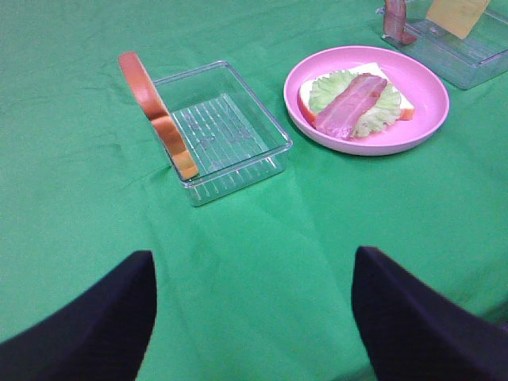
- gripper tip distance to the lettuce (inches): 16.6
